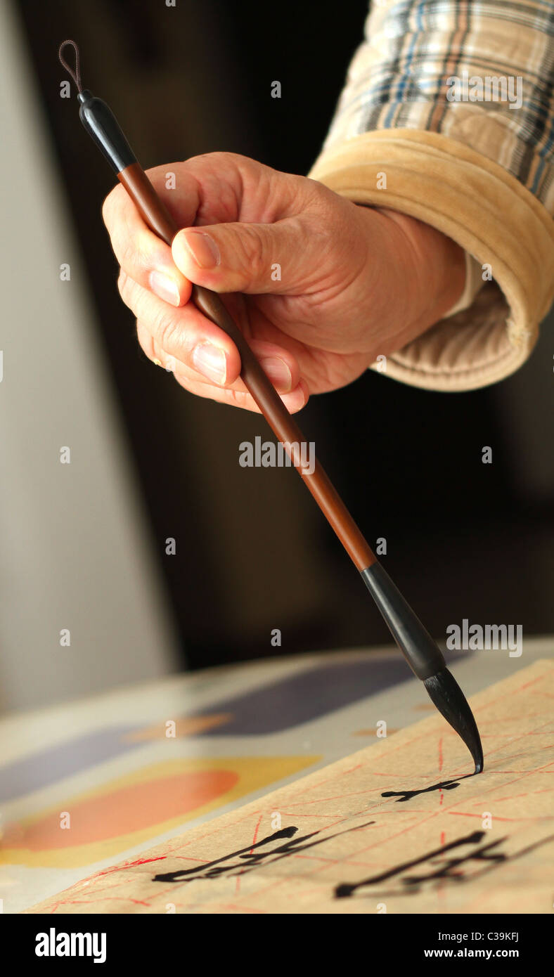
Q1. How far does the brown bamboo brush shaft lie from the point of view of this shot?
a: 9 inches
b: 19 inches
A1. b

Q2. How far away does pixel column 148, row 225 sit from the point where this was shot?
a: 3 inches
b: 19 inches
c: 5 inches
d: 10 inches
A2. b

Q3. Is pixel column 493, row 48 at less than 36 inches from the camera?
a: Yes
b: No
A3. a

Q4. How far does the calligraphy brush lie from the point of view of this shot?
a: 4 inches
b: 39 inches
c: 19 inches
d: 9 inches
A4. c

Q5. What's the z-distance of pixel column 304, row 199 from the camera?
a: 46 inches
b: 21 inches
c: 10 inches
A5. b

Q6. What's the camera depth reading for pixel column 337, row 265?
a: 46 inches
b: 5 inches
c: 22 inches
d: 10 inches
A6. c

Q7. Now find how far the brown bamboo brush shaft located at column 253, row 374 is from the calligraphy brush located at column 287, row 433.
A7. 1 inch

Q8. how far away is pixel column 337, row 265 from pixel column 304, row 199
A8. 1 inch

